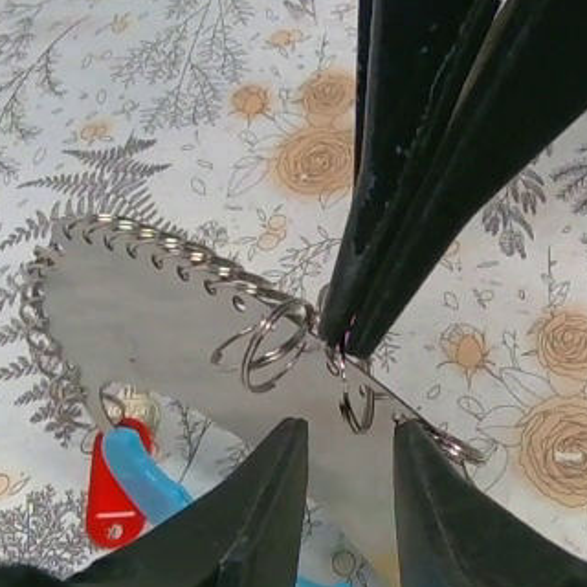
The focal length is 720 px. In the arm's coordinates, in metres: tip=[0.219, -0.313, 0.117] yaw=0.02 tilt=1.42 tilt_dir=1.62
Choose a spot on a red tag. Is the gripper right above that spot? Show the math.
Red tag: at (116, 521)
Where the gripper would land: (352, 449)
Error right in the image: about -0.099 m
Error up in the image: about 0.014 m (measured in the arm's xy plane; from this camera angle, the point appears below the landing spot)
Image right, in the arm's axes = (cos(yaw), sin(yaw)) = (cos(0.02), sin(0.02)) = (1.000, 0.020)
Image up, in the arm's axes = (-sin(yaw), cos(yaw)) = (-0.020, 1.000)
Move = error right * image right + error up * image up = -0.099 * (1.000, 0.020) + 0.014 * (-0.020, 1.000) = (-0.099, 0.012) m
Target = tip + move = (0.219, -0.313) + (-0.099, 0.012) = (0.120, -0.301) m
Distance to move = sqrt((-0.099)^2 + 0.012^2) = 0.100 m
Lined up (within 0.02 m)? 0.100 >= 0.02, so no
